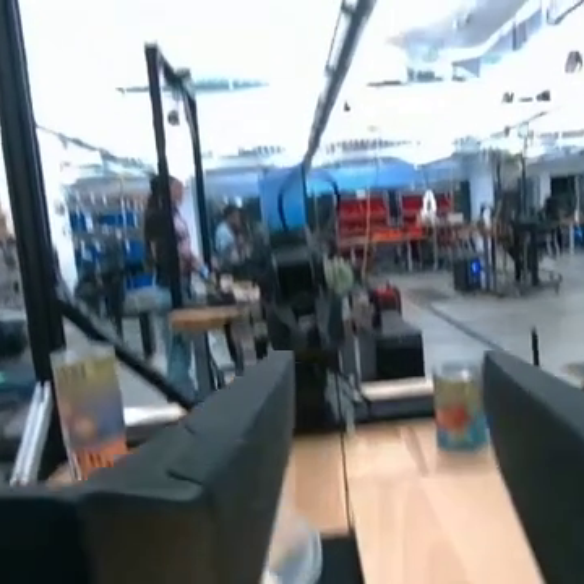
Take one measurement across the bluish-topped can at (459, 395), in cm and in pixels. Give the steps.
Actual span ~ 11.0 cm
Endpoints: (458, 365), (462, 449)
Apparent span = sqrt((462 - 458)**2 + (449 - 365)**2) = 84 px
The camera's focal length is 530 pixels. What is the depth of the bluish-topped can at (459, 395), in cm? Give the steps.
Depth = focal length * actual span / apparent span = 530 * 11.0 / 84 = 69.4 cm
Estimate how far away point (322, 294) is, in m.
0.62
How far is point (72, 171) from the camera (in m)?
4.28
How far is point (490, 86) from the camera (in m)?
5.42
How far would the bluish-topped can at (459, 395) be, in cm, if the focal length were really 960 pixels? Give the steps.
Depth = focal length * actual span / apparent span = 960 * 11.0 / 84 = 125.7 cm
